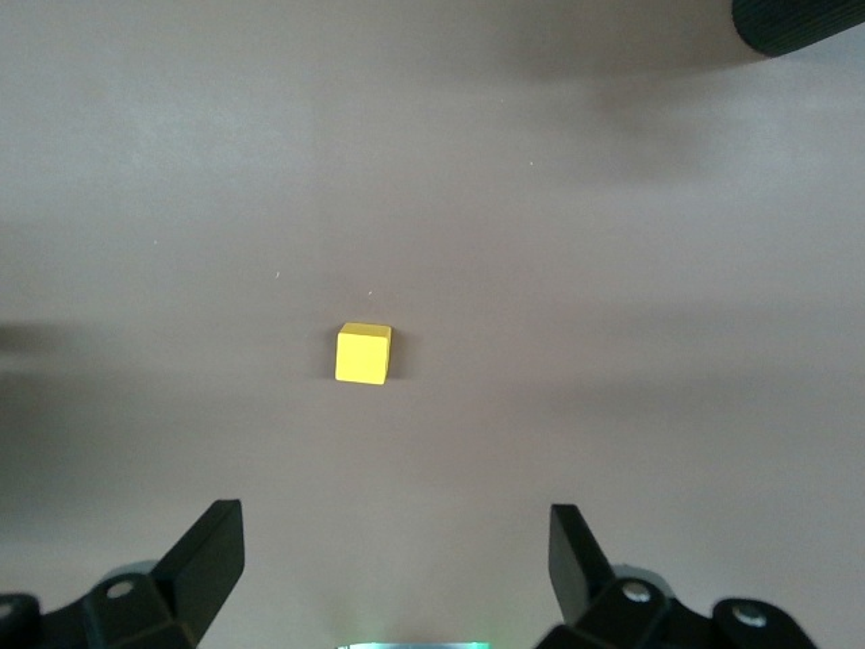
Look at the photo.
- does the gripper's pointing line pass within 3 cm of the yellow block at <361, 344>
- No
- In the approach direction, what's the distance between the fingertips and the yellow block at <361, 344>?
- 361 mm
